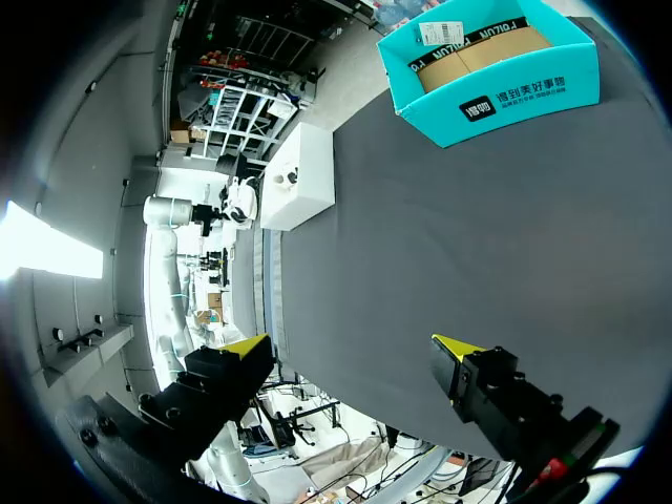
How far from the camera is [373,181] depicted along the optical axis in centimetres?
57.5

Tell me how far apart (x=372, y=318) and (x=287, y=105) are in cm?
359.2

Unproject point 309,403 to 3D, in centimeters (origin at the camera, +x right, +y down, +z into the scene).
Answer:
(-55.3, 188.6, 237.9)

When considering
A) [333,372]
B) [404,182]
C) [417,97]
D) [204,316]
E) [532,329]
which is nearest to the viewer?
[532,329]

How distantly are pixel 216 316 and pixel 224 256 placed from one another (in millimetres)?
1332

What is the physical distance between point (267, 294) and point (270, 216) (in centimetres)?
60.3

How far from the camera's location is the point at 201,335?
1.338 m

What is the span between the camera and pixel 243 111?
3.313 metres

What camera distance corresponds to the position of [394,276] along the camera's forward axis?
510mm

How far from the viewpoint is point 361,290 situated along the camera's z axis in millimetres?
596

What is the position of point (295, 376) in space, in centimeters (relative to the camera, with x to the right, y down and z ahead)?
(-55.4, 116.1, 190.0)

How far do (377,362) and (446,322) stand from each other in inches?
9.28

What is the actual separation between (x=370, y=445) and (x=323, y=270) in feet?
4.485

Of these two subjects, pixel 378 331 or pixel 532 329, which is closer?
pixel 532 329

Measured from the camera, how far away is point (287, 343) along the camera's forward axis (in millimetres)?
1008

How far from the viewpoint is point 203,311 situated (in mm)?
3548

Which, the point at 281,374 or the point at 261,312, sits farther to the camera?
the point at 281,374

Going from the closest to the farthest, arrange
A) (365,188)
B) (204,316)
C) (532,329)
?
(532,329), (365,188), (204,316)

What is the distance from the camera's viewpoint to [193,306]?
6.524ft

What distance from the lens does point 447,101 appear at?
0.865ft

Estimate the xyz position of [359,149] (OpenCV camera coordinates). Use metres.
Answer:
(0.024, -0.335, 0.621)

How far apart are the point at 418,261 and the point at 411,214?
0.108 meters

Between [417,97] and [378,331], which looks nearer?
[417,97]
